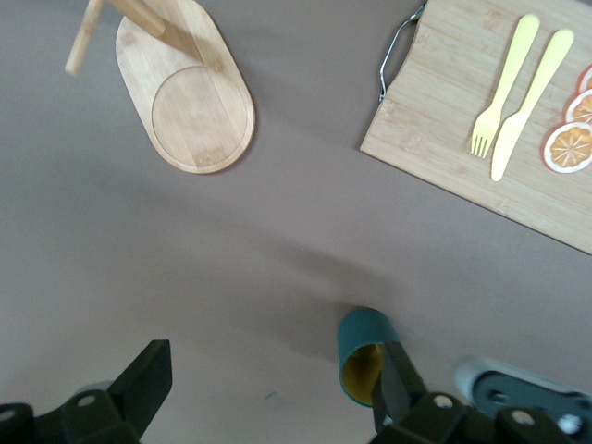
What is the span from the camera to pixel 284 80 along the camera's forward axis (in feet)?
1.430

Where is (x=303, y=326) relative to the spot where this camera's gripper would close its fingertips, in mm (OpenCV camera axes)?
(17, 75, 323)

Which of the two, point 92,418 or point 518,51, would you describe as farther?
point 518,51

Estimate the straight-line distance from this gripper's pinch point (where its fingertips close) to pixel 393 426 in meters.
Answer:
0.085

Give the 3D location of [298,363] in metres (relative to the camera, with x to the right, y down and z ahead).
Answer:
(-0.001, 0.190, 0.496)

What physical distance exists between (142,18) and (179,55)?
0.183ft

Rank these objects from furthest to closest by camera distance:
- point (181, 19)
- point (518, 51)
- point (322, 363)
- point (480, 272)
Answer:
point (322, 363) → point (480, 272) → point (181, 19) → point (518, 51)

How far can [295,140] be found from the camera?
447mm

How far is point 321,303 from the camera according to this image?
480 mm

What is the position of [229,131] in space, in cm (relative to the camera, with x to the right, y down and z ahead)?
(-8.5, -11.6, 44.0)

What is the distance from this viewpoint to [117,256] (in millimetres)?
487

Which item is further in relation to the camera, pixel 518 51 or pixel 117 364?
pixel 117 364

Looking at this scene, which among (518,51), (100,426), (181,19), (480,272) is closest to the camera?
(100,426)

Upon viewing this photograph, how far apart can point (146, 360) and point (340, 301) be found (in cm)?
36.8

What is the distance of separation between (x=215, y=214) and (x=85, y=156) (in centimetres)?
18.8

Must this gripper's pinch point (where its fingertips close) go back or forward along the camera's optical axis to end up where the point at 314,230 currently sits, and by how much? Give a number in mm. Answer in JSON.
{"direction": "forward", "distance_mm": 300}

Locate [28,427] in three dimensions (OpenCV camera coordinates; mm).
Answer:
(-74, 55, 98)

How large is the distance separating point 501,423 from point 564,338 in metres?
0.482

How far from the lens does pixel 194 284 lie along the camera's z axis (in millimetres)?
486

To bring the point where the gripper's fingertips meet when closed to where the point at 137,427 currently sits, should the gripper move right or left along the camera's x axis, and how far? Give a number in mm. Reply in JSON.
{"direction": "left", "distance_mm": 47}

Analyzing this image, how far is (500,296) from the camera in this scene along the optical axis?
463mm

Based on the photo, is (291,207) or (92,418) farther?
(291,207)

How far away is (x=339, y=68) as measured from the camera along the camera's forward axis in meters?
0.430

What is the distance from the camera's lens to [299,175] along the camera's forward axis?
45.4 centimetres

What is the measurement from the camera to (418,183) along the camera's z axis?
447 mm

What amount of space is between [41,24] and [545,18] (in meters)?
0.595

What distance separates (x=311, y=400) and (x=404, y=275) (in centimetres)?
22.1
